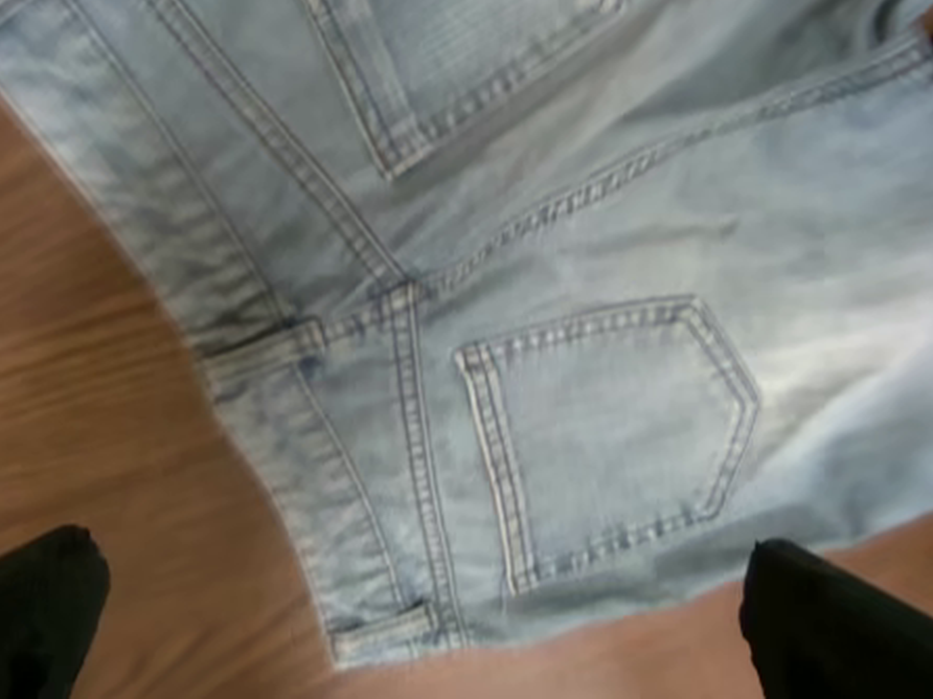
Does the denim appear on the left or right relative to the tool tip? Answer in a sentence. It's right for the denim.
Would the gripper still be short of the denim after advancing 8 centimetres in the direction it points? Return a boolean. True
